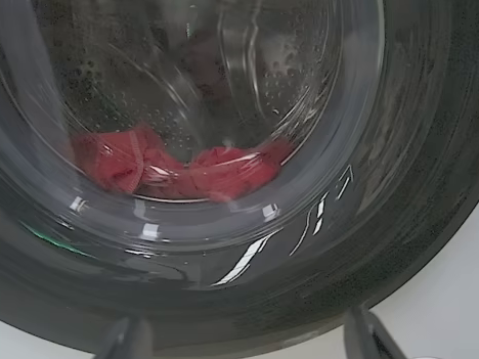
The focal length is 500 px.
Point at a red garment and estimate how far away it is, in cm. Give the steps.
Location: (124, 159)
Opposite edges: (74, 150), (275, 175)
Apparent size = √((275 − 74)² + (175 − 150)²) = 203 px
Physical size ≈ 18.0 cm
Distance from the camera = focal length × physical size / apparent size = 500 × 18.0 / 203 = 44.3 cm
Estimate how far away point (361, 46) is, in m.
0.36
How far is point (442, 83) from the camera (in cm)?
33.0
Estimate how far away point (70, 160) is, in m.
0.44
